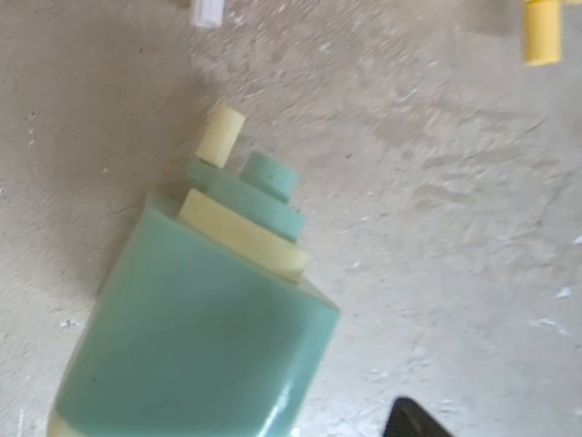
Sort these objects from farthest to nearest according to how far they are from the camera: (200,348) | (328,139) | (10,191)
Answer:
1. (328,139)
2. (10,191)
3. (200,348)

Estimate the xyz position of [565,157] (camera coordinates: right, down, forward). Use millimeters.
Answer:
(102, -25, 227)

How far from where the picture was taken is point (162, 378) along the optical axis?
0.383 ft

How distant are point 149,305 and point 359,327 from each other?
0.380 feet

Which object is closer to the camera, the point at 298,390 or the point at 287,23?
the point at 298,390

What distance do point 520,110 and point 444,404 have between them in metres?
0.110

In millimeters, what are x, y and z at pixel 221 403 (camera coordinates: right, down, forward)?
(-17, 39, 121)

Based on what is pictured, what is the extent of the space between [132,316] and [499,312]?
6.28 inches

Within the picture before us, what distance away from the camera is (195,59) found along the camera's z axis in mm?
185

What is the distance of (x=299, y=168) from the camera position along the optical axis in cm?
20.1

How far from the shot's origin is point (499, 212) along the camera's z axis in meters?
0.223

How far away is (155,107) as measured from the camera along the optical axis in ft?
0.603

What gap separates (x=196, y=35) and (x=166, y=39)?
1.2cm

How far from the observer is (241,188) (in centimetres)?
12.8

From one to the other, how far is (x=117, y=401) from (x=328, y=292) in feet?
0.357

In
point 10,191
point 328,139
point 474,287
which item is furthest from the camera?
point 474,287

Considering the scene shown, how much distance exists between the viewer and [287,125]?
0.198m

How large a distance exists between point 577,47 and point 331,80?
0.097 metres

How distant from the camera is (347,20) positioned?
198 mm

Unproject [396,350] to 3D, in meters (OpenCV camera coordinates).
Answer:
(0.036, 0.046, 0.220)

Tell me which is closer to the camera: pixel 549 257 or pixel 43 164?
pixel 43 164

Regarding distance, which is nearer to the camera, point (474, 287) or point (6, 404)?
point (6, 404)

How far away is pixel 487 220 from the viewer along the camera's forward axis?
22.2 cm
